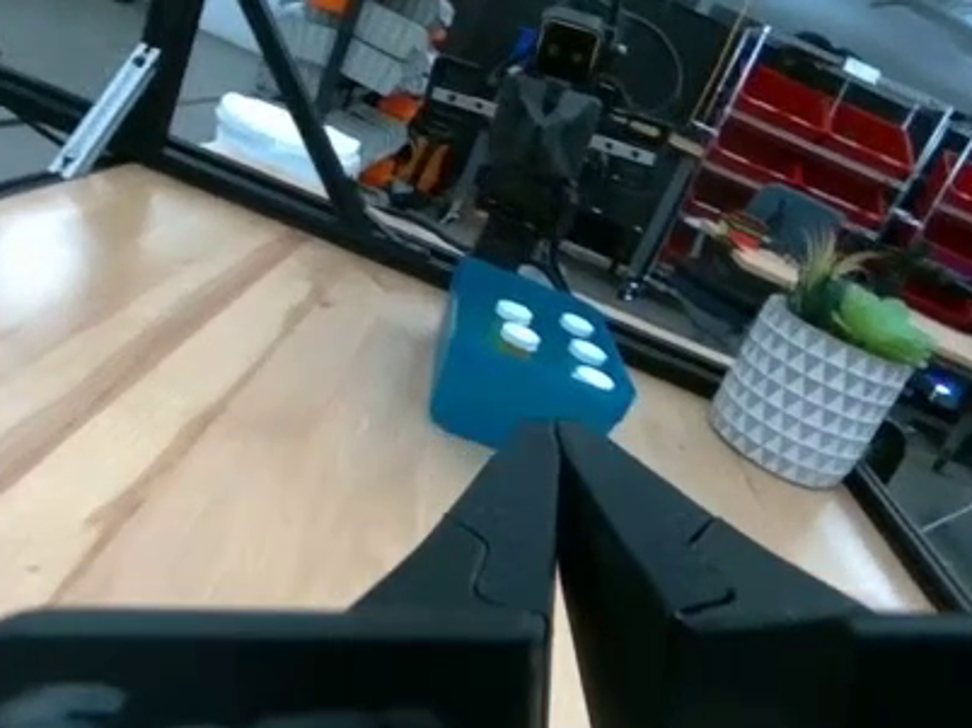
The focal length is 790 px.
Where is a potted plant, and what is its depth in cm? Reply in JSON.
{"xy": [837, 347], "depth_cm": 61.8}
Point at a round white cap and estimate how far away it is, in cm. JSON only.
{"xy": [583, 349], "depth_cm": 55.8}
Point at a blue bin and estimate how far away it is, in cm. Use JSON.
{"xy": [504, 385], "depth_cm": 48.4}
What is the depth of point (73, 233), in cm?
54.6
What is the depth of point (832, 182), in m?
4.097
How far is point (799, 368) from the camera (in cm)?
63.4
